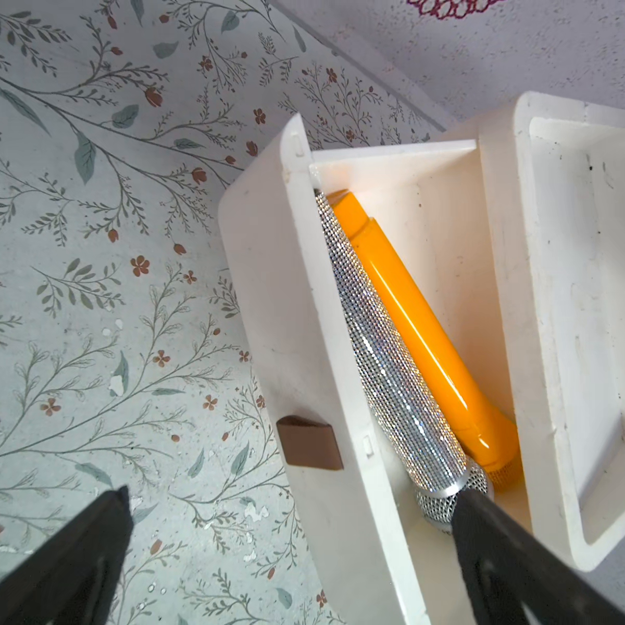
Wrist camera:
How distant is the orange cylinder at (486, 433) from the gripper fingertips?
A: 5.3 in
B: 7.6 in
B
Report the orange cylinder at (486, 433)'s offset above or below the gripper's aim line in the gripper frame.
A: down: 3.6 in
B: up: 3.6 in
A
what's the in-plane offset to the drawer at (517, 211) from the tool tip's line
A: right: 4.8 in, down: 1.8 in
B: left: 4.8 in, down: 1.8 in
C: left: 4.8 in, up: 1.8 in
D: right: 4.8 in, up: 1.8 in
D
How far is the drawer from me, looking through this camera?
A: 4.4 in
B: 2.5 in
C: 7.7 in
C
